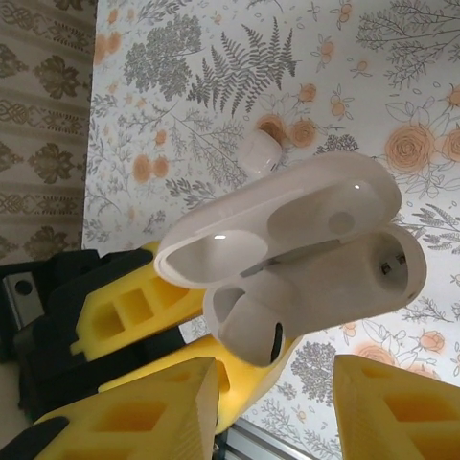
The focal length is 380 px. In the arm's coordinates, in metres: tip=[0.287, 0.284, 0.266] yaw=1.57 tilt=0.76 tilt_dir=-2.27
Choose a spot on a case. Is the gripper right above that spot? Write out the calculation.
Case: at (345, 278)
Where the gripper would land: (275, 372)
Offset right in the picture ≈ 0.015 m
Offset up in the picture ≈ 0.023 m
Picture right, in the arm's axes = (cos(yaw), sin(yaw)) = (cos(1.57), sin(1.57)) = (0.001, 1.000)
Picture up, in the arm's axes = (-sin(yaw), cos(yaw)) = (-1.000, 0.001)
Move = offset right × picture right + offset up × picture up = 0.015 × (0.001, 1.000) + 0.023 × (-1.000, 0.001) = (-0.023, 0.015) m
Goal = tip + move = (0.287, 0.284) + (-0.023, 0.015) = (0.264, 0.299) m
Length of the move = √((-0.023)² + 0.015²) = 0.027 m
Lined up (within 0.02 m)? 0.027 ≥ 0.02, so no
